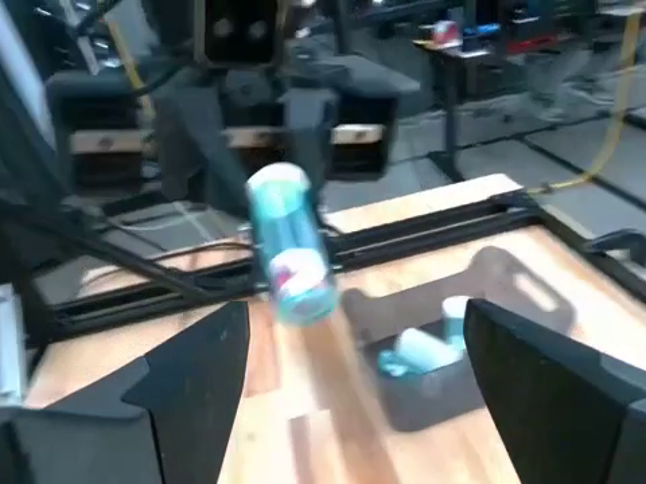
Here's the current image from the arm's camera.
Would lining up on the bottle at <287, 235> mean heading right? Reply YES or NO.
NO
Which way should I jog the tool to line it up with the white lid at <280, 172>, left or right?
left
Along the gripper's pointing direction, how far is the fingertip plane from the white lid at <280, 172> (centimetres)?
8.1
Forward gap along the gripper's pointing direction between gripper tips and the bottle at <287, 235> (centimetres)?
5.7
